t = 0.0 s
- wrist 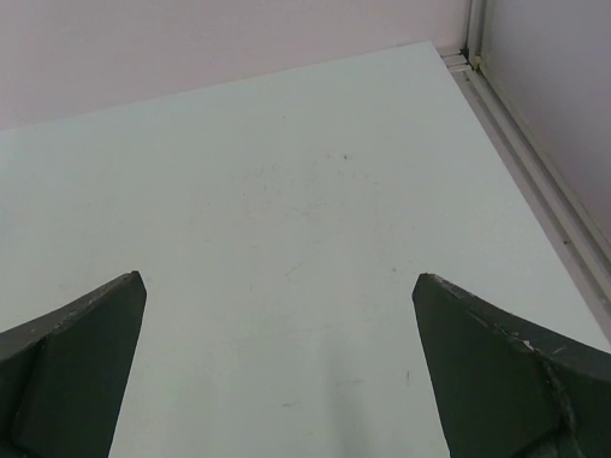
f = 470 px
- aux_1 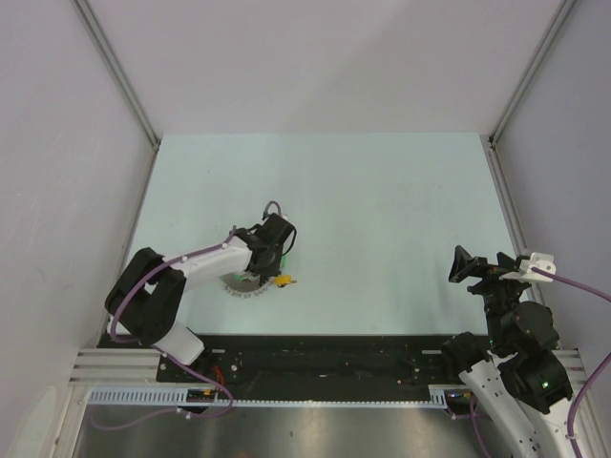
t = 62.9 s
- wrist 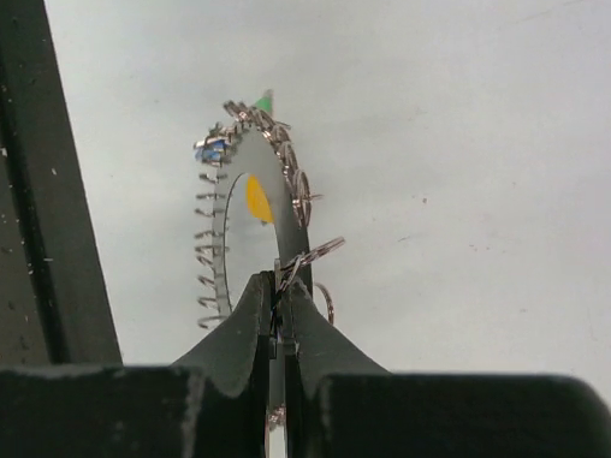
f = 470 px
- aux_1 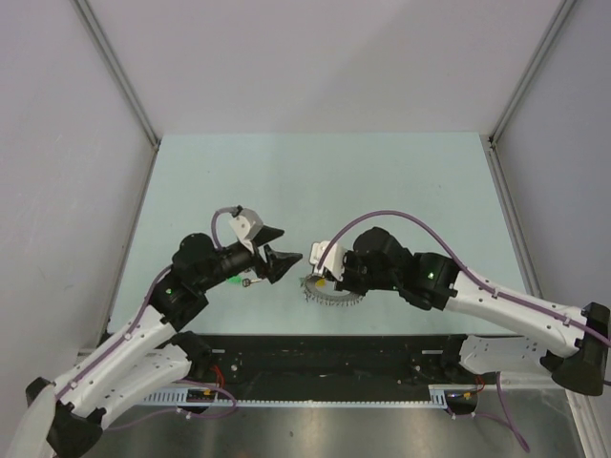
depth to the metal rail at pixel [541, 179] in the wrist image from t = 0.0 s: 542 millimetres.
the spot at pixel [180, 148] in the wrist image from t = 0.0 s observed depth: 650 millimetres.
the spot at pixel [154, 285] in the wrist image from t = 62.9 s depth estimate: 319 millimetres.
